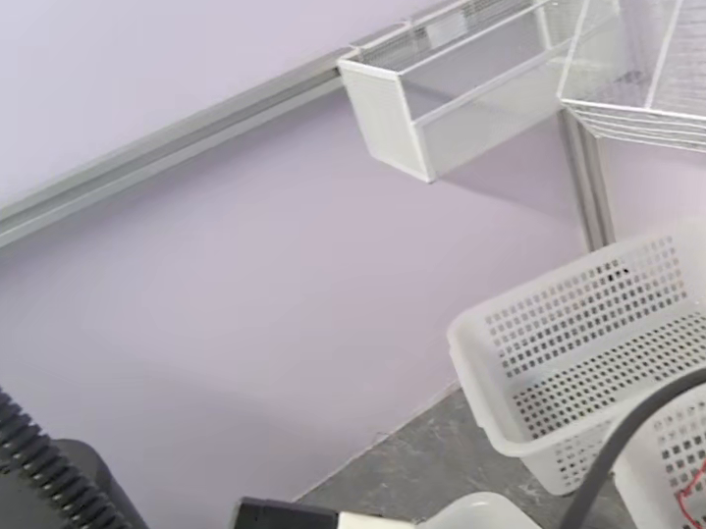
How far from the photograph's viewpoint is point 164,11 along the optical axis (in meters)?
0.715

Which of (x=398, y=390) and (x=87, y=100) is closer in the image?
(x=87, y=100)

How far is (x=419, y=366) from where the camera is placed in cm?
89.1

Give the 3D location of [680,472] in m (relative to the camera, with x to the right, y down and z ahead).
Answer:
(0.288, 0.171, 0.522)

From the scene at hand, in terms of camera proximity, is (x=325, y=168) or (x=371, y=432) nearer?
(x=325, y=168)

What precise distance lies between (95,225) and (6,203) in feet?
0.232

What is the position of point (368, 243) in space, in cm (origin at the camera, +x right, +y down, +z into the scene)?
(2.7, -2.0, 83.0)

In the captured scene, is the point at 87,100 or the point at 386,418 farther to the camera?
the point at 386,418

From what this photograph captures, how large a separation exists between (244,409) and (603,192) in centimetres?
55.1

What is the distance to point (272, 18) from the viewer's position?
2.451ft

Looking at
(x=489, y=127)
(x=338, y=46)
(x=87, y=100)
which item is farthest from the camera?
(x=338, y=46)

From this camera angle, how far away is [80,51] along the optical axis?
2.300ft

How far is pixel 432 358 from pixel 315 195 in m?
0.262

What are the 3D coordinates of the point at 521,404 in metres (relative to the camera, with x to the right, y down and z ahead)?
(0.201, 0.155, 0.747)

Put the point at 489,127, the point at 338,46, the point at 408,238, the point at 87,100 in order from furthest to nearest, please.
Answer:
the point at 408,238
the point at 338,46
the point at 87,100
the point at 489,127

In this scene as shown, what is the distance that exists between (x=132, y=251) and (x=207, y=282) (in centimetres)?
7.7

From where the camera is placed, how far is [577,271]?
2.504 ft

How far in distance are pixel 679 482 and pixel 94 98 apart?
24.99 inches

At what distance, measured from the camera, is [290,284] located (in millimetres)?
805

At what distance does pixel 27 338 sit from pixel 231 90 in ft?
0.997

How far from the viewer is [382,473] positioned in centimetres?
76.7

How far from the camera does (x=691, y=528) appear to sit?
1.676 ft

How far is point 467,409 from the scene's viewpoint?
31.32 inches
